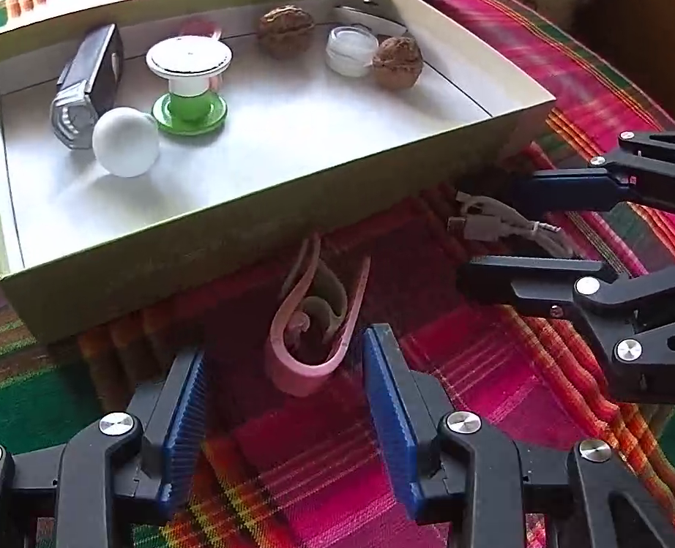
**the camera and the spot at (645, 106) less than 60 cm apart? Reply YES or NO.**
YES

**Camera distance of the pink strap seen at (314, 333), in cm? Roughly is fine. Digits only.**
13

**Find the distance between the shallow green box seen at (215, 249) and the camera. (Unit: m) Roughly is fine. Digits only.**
0.13

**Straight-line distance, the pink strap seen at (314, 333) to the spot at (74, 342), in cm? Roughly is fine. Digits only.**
7

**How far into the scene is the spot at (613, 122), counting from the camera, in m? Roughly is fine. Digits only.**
0.28

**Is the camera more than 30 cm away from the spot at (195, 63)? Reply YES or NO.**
NO

